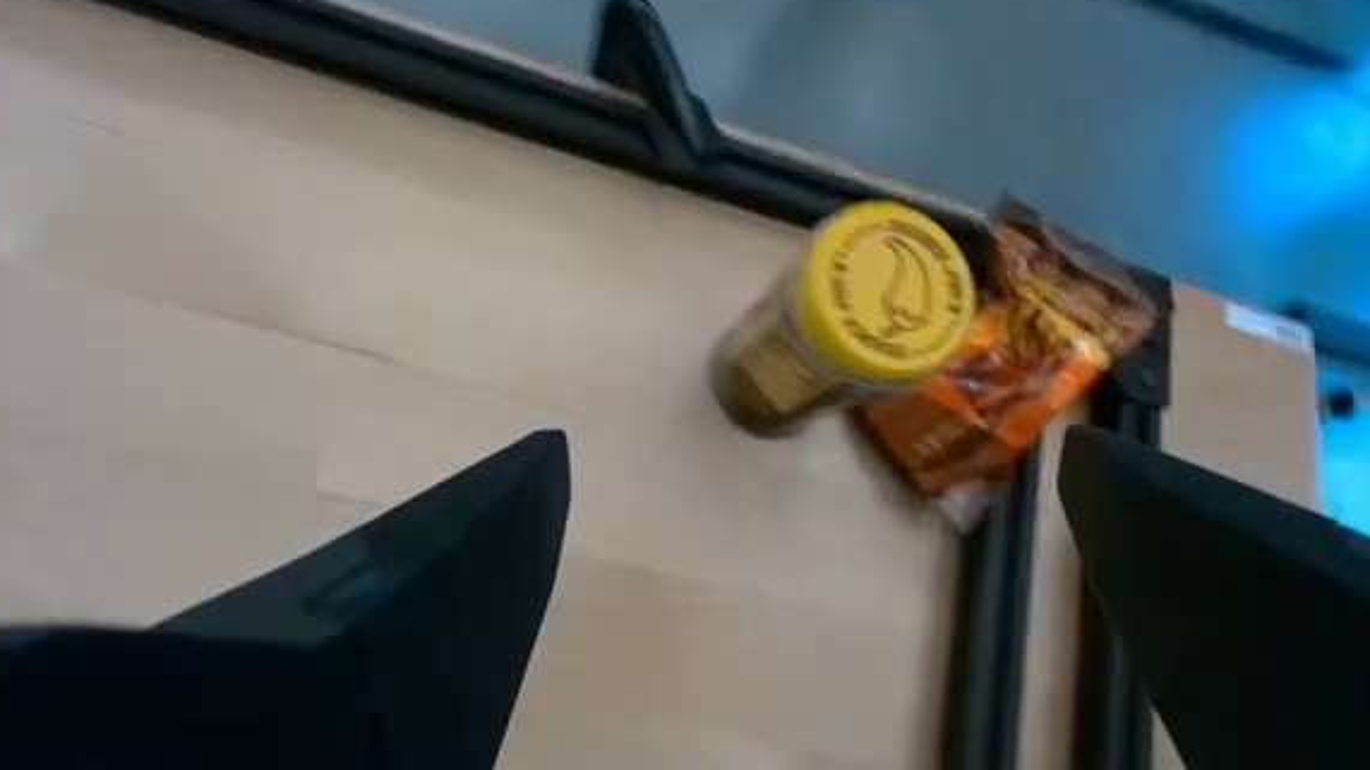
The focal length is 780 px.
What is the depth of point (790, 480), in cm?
29.6
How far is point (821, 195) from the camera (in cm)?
32.1
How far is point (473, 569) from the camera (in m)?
0.077
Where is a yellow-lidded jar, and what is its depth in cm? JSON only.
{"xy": [864, 308], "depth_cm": 20.6}
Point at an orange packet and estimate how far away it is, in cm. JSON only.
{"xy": [999, 387], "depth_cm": 29.3}
